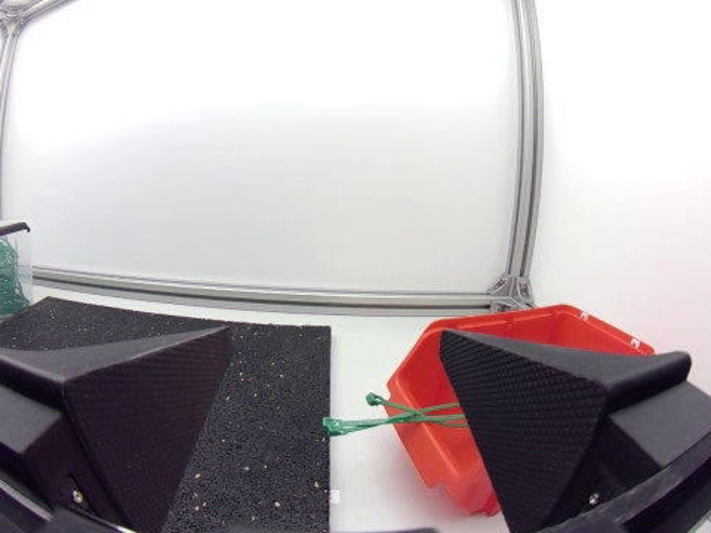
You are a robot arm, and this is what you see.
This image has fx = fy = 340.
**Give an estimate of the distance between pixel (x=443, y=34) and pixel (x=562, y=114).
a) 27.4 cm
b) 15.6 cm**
a

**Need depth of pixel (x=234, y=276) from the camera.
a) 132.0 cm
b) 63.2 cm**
b

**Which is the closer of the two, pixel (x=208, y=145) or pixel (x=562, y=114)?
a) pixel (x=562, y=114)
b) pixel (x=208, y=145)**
a

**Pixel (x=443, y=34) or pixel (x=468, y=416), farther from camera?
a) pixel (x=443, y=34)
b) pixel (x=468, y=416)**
a

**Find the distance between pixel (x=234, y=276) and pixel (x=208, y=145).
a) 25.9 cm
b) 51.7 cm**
a

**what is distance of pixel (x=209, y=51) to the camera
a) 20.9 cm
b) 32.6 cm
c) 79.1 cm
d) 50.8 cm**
d

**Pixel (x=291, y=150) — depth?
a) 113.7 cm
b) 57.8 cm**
b

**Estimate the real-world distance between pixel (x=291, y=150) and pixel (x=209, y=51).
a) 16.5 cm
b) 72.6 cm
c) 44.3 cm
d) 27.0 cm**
d

